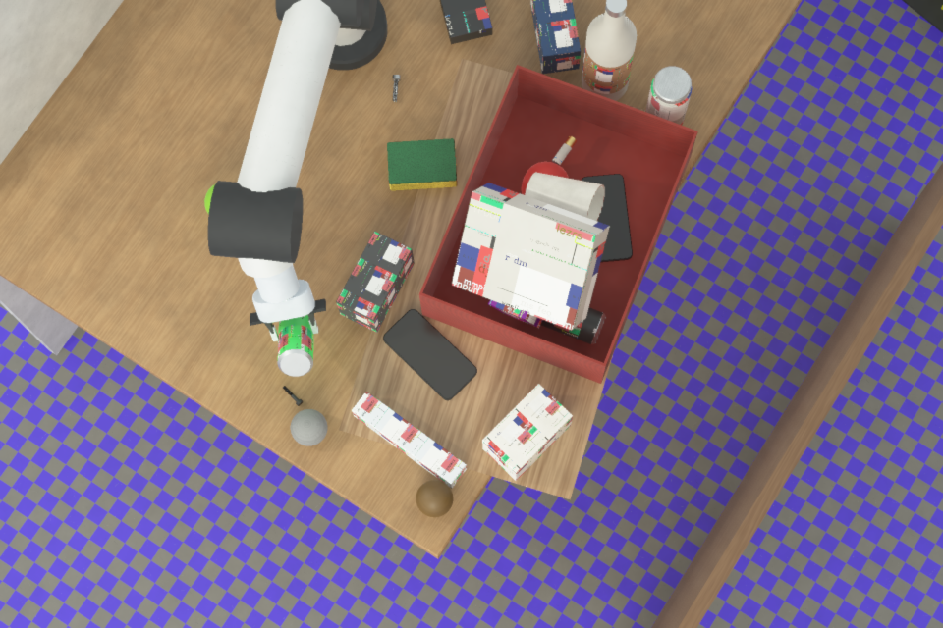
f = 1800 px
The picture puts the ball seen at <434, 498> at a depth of 2.70 meters.
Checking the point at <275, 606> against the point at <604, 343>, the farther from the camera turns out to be the point at <275, 606>.
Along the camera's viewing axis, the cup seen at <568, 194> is 2.72 meters out.
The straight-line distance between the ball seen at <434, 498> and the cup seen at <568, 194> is 0.50 meters.
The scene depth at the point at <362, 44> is 2.91 meters.
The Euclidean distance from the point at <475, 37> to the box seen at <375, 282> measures 0.47 meters.
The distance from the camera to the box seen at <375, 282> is 2.76 meters.
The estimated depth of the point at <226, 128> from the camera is 2.91 meters.
